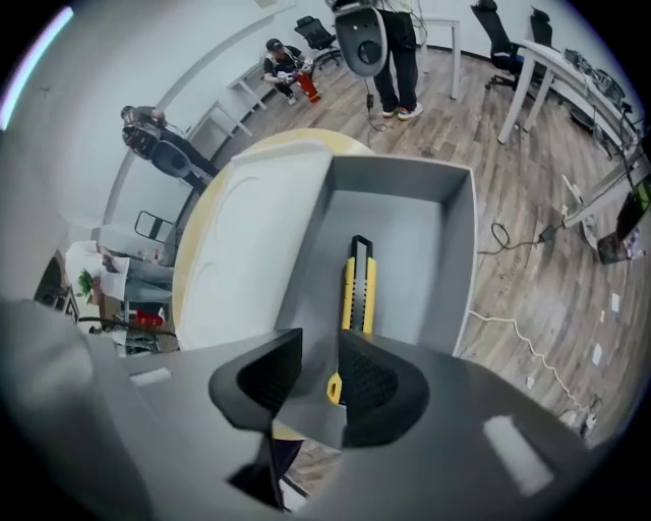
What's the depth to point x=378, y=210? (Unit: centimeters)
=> 14.9 cm
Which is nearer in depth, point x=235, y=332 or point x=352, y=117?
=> point x=235, y=332
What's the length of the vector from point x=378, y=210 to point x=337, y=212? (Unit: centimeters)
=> 4.4 cm
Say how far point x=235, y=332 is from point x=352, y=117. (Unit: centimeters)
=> 168.2 cm
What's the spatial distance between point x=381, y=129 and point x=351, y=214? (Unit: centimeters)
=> 132.1 cm
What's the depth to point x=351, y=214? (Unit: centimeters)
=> 15.7 cm
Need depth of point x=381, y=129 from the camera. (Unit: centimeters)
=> 97.1 cm
